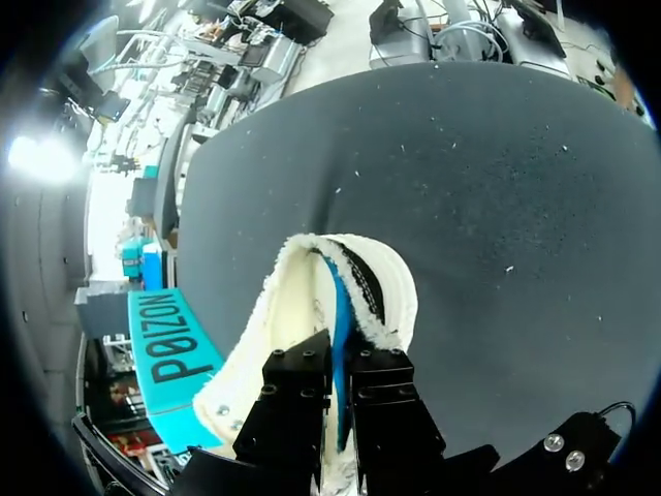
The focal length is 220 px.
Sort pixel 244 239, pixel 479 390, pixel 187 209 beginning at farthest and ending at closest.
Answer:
pixel 187 209 > pixel 244 239 > pixel 479 390

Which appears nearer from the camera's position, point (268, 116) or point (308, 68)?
point (268, 116)

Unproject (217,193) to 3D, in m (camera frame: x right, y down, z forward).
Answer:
(-0.181, -0.091, 0.287)

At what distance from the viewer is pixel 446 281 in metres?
0.10

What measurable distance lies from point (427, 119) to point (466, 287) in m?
0.10

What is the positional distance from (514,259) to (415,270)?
56 mm

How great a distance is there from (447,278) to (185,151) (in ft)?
3.98

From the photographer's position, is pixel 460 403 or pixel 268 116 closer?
pixel 460 403

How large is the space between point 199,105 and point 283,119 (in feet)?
10.41

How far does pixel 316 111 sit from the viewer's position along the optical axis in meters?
0.16

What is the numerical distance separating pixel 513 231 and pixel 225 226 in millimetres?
296

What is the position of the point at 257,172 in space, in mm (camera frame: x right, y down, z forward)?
(-85, -89, 214)

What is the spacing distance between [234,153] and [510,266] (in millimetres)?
321

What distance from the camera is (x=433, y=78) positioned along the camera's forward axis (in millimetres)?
99

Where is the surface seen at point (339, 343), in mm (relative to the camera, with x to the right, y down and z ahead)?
(1, 41, 96)

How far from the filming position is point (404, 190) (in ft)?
0.39

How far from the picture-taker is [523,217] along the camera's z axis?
0.256ft

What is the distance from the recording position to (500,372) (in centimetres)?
8.1

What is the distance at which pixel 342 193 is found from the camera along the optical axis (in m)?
0.15

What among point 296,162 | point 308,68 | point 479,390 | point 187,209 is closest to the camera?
point 479,390

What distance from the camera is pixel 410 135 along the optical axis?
4.50 inches

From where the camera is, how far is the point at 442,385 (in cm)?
10.2
